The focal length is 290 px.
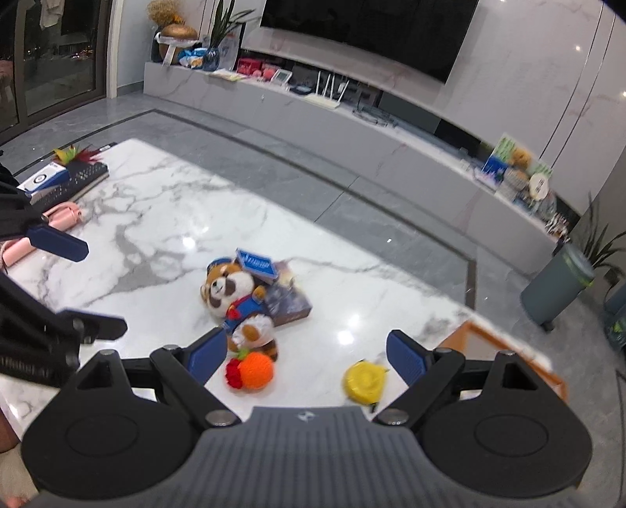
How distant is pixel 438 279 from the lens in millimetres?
1139

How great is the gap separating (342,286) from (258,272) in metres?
0.143

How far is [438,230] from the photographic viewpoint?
140.0cm

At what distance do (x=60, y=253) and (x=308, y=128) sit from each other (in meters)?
1.563

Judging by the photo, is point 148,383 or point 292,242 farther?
point 292,242

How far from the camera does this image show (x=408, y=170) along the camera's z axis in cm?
141.1

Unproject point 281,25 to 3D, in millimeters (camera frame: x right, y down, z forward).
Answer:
(-168, -1411, 1306)

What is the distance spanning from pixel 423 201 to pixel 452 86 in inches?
26.87

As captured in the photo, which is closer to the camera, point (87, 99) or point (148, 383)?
point (148, 383)

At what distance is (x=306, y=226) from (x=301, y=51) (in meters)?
1.561

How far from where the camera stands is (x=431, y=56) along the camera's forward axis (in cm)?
110.6

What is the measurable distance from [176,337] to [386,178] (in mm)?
1418

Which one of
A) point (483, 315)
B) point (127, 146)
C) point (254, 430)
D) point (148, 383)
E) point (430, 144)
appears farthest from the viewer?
point (430, 144)

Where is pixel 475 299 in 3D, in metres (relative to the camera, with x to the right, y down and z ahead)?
(0.721, 0.155, 1.117)

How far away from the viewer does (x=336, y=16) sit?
116.5cm

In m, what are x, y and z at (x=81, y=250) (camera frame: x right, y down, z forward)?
(-0.176, -0.010, 0.176)

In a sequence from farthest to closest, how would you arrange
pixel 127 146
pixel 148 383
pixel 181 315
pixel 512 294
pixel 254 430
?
pixel 512 294, pixel 127 146, pixel 181 315, pixel 148 383, pixel 254 430

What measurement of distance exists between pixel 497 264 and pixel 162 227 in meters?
1.561

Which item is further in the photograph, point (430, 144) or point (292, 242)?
point (430, 144)

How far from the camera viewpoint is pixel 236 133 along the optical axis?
158.5 centimetres

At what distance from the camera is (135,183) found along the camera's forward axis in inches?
19.20

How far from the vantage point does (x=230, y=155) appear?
1385 mm

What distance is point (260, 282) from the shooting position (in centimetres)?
36.3
